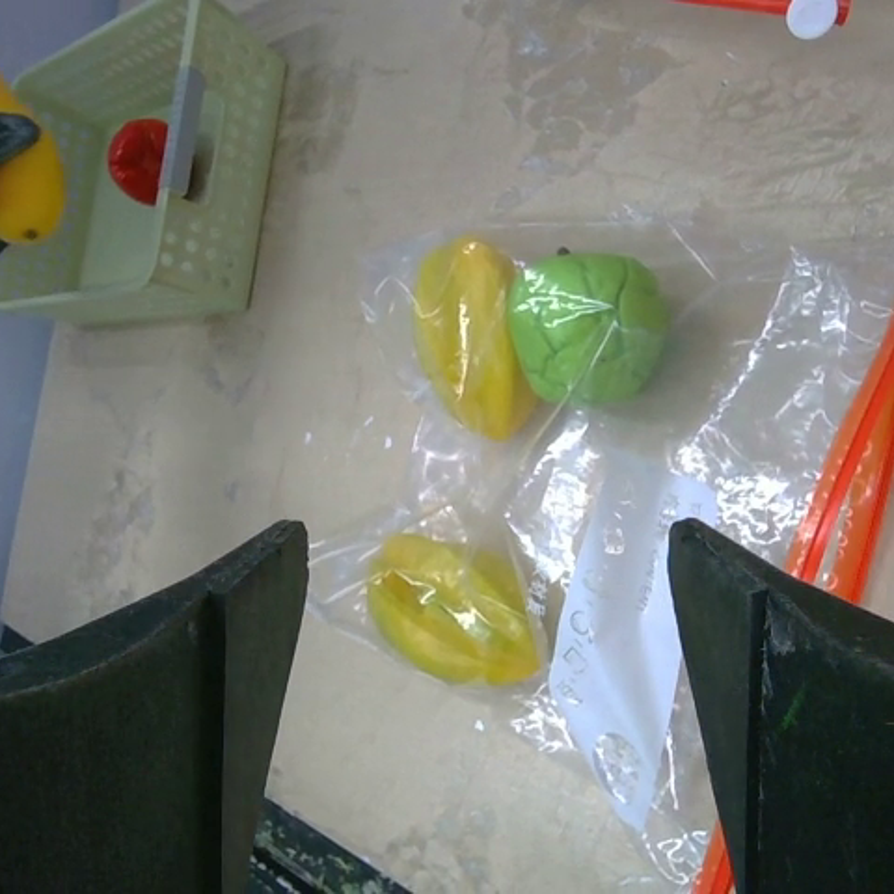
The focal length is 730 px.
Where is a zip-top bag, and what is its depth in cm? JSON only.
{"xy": [630, 615], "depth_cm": 27.8}
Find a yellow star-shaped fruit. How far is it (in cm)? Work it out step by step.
Position in the image: (449, 608)
Edges: (365, 592), (536, 631)
Apparent size = sqrt((536 - 365)^2 + (631 - 592)^2) = 175 px
Real size ≈ 8.5 cm
Depth = focal length * real size / apparent size = 730 * 8.5 / 175 = 35.5 cm
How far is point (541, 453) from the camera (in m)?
0.366
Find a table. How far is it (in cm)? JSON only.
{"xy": [351, 168], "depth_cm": 47.8}
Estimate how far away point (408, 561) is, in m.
0.345
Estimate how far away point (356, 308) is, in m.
0.459
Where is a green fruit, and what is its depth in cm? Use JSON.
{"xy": [587, 328], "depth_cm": 28.7}
